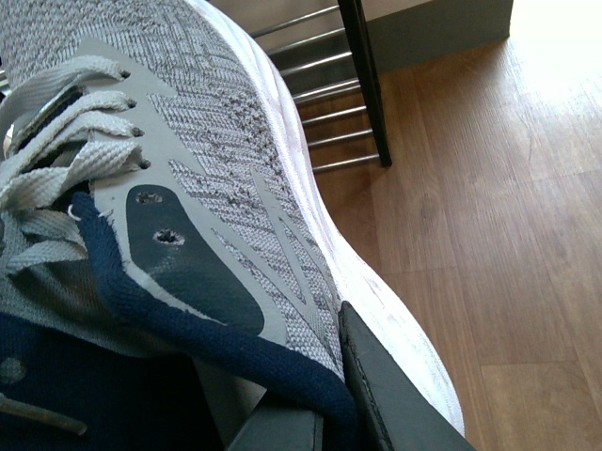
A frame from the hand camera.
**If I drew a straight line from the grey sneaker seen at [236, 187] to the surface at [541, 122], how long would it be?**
Best guess: 68 cm.

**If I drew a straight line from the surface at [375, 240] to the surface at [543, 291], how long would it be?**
Best guess: 24 cm.

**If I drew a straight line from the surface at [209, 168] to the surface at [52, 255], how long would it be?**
Best guess: 4 cm.

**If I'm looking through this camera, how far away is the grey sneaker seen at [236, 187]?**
Roughly 9 cm from the viewpoint.

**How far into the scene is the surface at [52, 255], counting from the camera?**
Estimated at 9 cm.

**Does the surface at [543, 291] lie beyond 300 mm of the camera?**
yes

